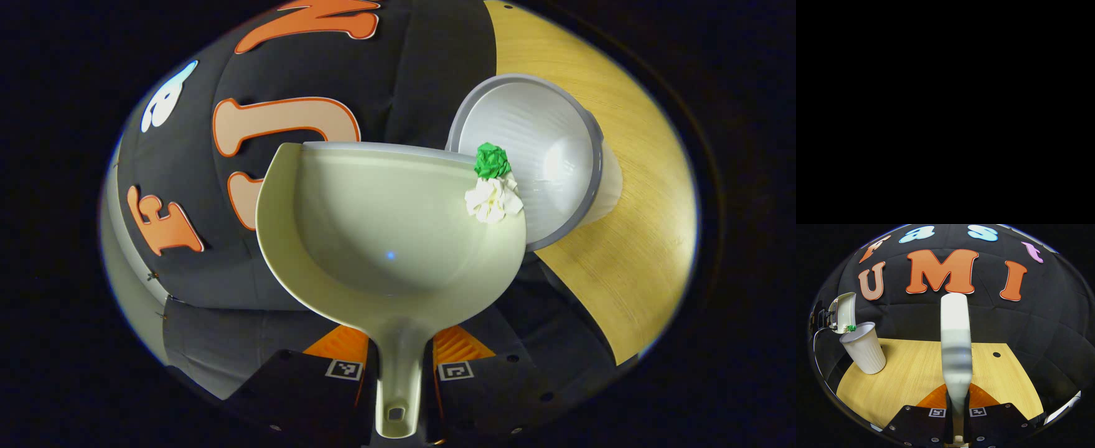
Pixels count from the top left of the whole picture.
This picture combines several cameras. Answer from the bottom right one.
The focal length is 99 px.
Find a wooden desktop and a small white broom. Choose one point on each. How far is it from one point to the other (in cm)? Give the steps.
Wooden desktop: pixel (909, 373), depth ≈ 36.5 cm
Small white broom: pixel (955, 342), depth ≈ 10.6 cm
Difference across the image ≈ 24.7 cm
Depth difference = 36.5 − 10.6 = 25.9 cm
Straight-line distance = √(difference across the image² + depth difference²) = √(24.7² + 25.9²) = 35.8 cm
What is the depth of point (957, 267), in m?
0.375
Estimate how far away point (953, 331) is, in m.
0.108
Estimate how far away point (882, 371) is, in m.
0.346
